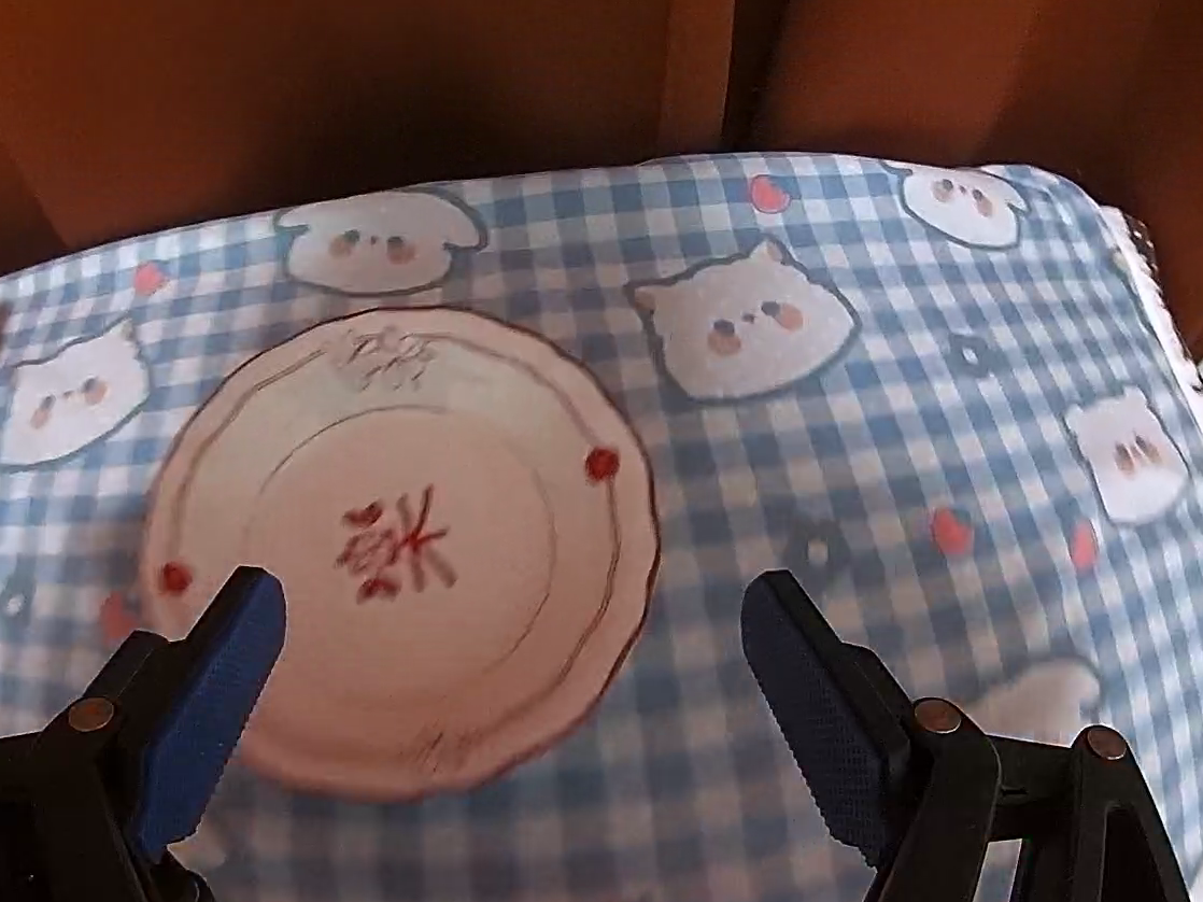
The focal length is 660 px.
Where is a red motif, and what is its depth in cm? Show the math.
Location: (376, 549)
Edges: (337, 556), (446, 534)
Span in the image = √((446 - 337)² + (556 - 534)²) = 111 px
True span ≈ 4.1 cm
Distance = focal length × true span / span in the image = 660 × 4.1 / 111 = 24.4 cm
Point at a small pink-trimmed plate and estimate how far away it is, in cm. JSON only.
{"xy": [441, 491], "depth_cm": 24.2}
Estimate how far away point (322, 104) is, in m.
0.300
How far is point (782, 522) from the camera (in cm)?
23.5
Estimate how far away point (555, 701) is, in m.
0.177
